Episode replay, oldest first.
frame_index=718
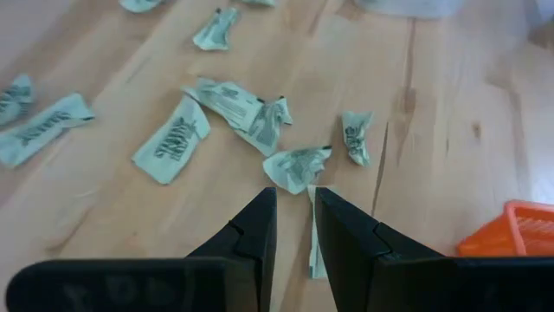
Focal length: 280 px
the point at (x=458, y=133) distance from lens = 25.1 cm
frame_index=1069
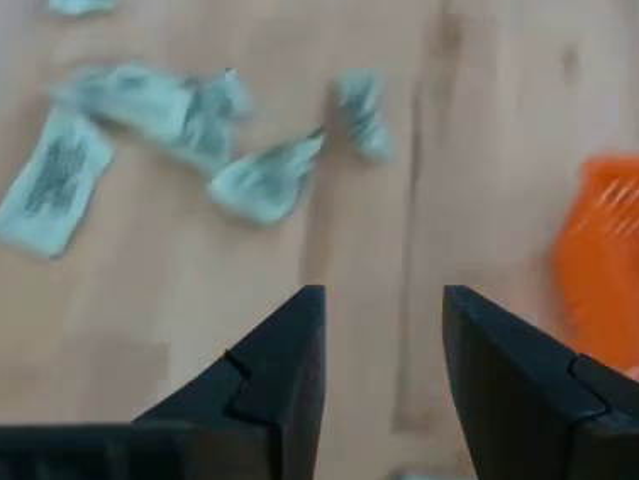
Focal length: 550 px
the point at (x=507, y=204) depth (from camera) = 25.1 cm
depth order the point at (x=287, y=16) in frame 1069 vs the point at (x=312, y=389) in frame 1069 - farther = the point at (x=287, y=16) in frame 1069
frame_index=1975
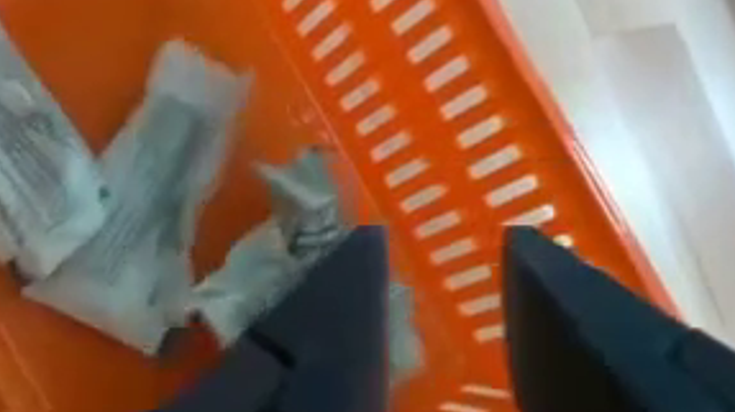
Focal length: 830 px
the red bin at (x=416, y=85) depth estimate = 18.1 cm
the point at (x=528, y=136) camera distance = 16.7 cm
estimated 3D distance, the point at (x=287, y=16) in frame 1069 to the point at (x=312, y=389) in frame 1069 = 24.5 cm
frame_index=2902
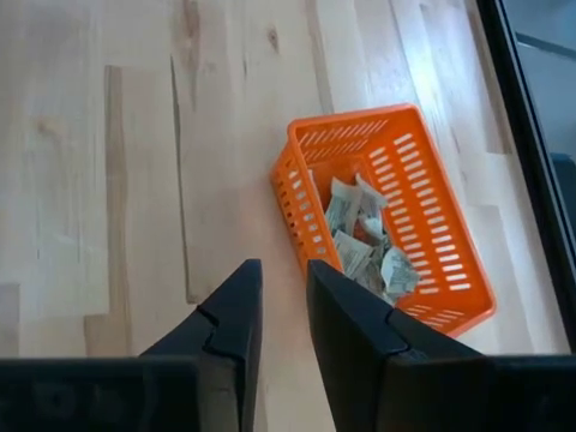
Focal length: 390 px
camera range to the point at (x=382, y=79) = 35.7 cm
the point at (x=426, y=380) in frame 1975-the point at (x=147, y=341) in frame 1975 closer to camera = the point at (x=147, y=341) in frame 1975
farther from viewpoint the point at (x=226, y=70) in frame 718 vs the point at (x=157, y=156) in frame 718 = the point at (x=226, y=70) in frame 718
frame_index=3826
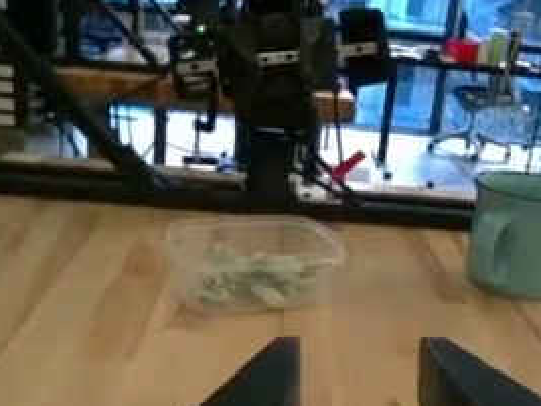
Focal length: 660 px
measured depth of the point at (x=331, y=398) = 41.3 cm
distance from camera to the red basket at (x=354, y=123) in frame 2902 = 25.8 cm
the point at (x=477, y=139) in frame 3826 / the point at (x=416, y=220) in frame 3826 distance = 373.8 cm
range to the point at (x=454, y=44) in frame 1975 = 17.0 cm
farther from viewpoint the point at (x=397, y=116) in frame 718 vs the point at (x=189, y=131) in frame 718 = the point at (x=397, y=116) in frame 718
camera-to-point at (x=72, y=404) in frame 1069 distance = 20.5 cm
